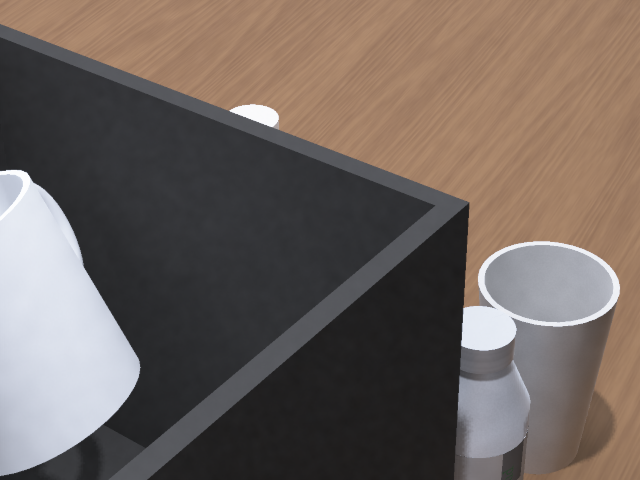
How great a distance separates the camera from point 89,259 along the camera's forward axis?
68.1 cm

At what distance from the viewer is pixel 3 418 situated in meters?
0.544

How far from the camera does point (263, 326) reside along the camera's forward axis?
62.3cm

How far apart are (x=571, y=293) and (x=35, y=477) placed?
11.19 inches

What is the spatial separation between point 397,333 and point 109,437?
0.897 ft

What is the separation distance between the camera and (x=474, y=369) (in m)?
0.600

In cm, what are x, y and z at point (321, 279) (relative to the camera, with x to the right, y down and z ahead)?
(0.1, 1.6, 58.4)

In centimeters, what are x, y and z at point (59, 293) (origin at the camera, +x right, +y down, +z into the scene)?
(-10.0, 2.1, 54.6)

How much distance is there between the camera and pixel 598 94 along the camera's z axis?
40.55 inches

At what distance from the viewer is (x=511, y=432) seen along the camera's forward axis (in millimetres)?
615

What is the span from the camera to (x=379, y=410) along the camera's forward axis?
1.719ft

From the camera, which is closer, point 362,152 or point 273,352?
point 273,352

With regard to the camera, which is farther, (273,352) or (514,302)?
(514,302)

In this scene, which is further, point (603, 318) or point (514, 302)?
point (514, 302)

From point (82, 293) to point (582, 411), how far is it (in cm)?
27.1

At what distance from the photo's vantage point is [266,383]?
44.9 centimetres

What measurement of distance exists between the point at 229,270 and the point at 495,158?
38.3 cm
